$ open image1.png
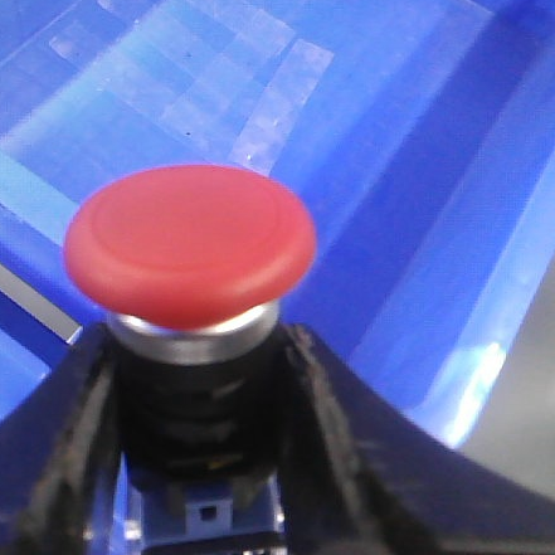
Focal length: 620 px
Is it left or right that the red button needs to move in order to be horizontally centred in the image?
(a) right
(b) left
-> a
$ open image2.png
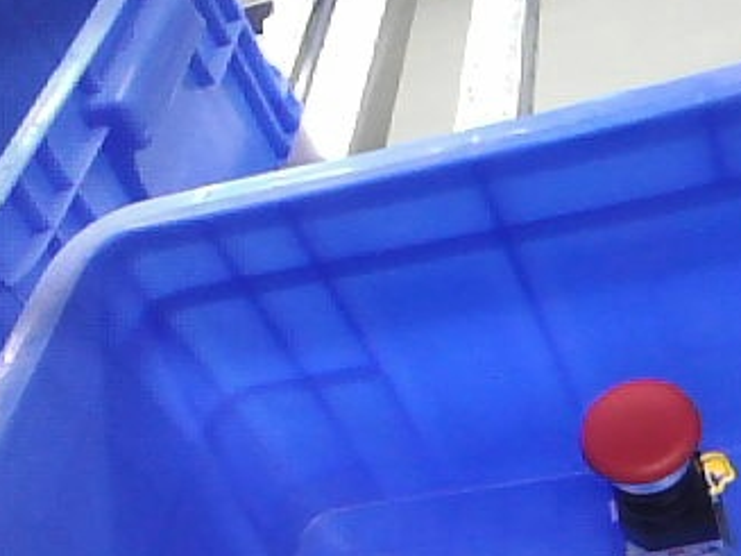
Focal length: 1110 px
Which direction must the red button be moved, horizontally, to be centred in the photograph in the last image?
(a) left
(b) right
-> a
